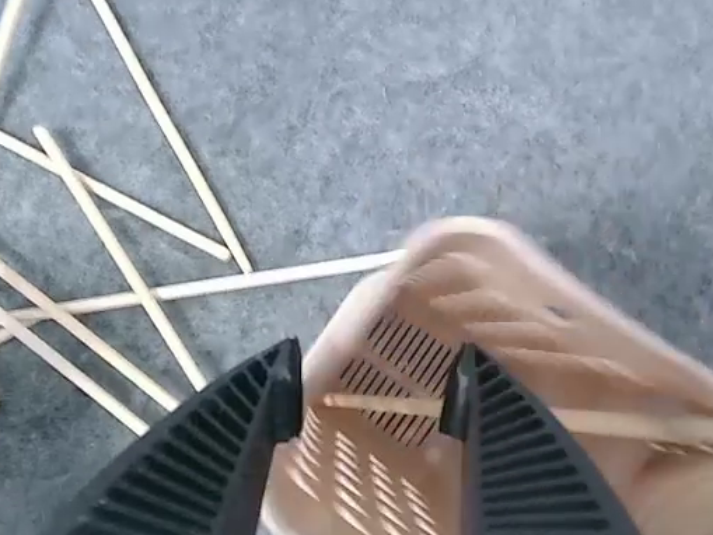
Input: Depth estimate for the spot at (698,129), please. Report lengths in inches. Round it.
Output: 12 in
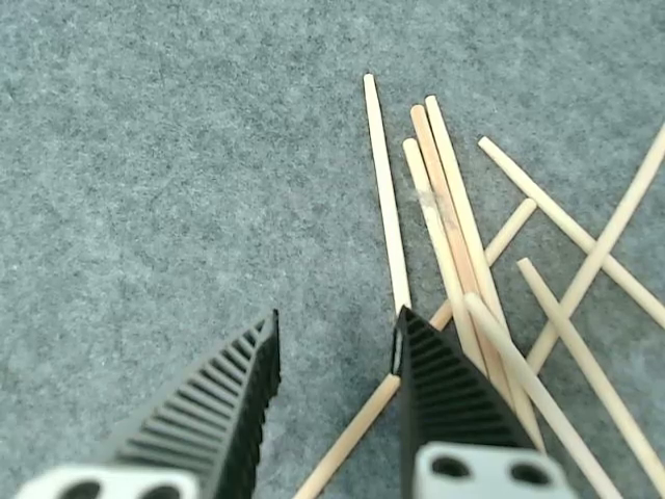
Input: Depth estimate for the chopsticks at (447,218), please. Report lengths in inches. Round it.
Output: 7 in
